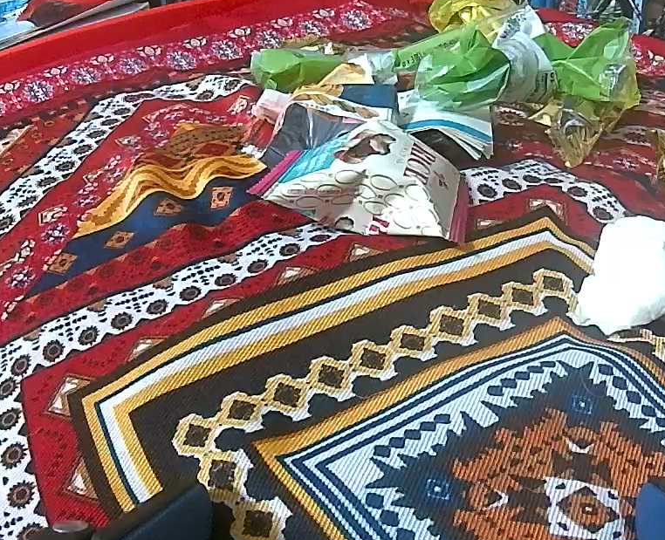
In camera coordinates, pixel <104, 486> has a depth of 15.8 cm.
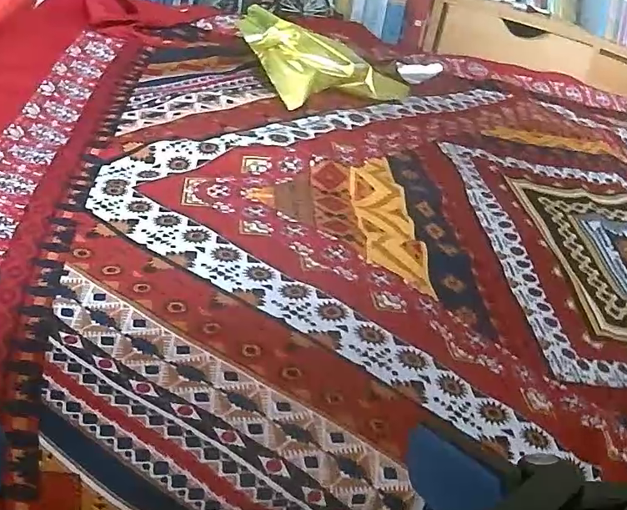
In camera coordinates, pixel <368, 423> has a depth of 26.3 cm.
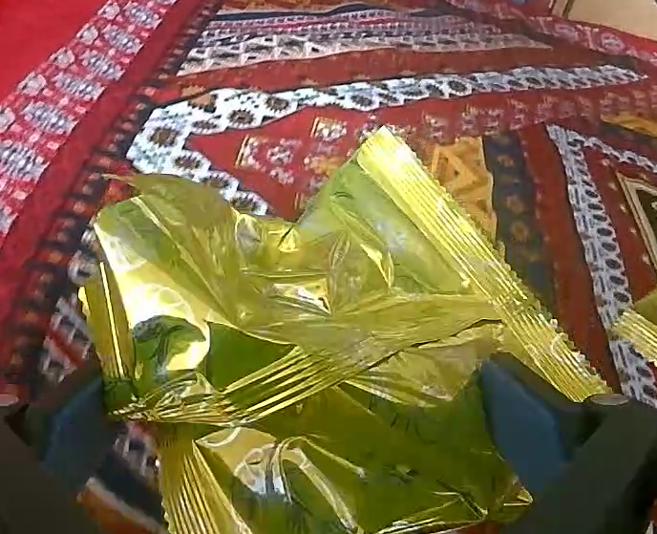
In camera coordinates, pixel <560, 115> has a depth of 52.2 cm.
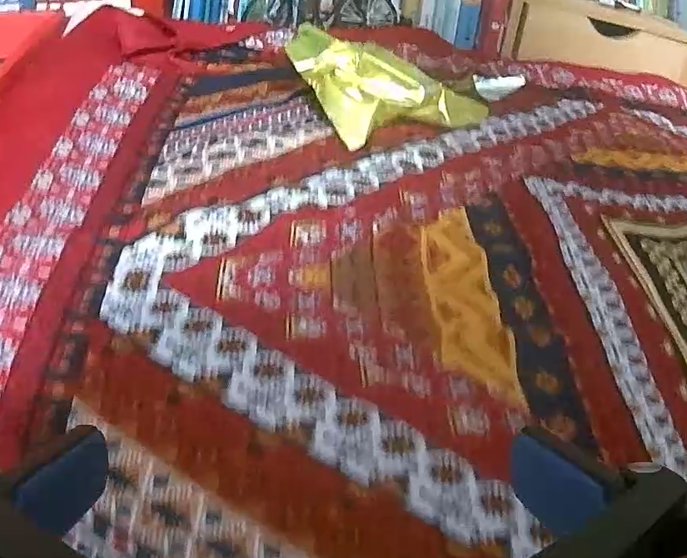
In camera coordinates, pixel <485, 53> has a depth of 65.1 cm.
